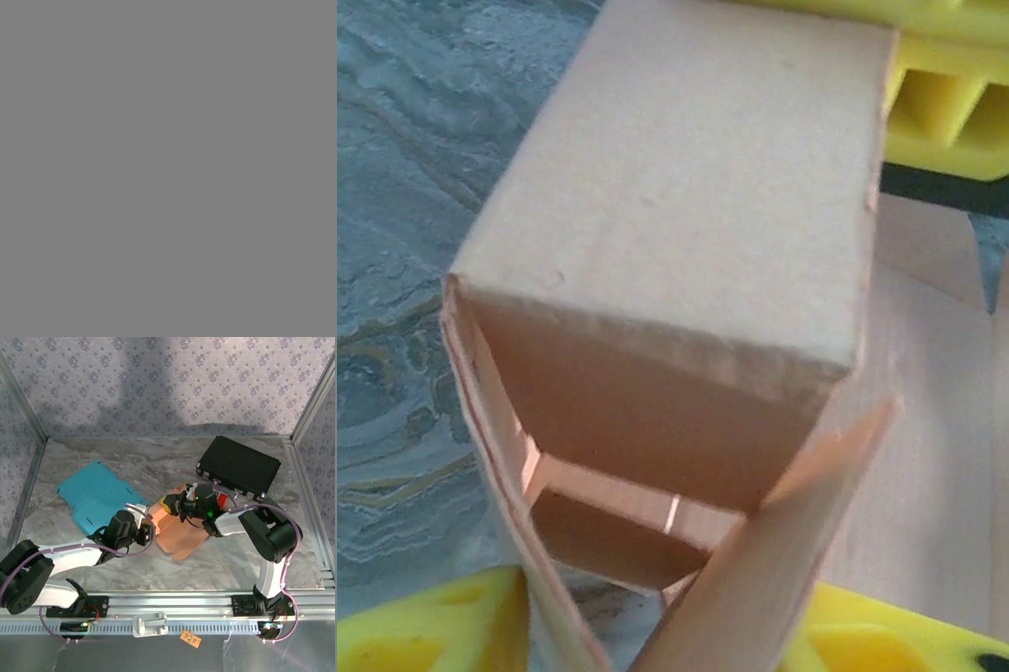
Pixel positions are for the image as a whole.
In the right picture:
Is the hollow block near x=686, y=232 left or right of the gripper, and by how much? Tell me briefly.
About 0.006 m right.
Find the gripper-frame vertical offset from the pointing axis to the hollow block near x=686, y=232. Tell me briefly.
Should be 0.058 m up.
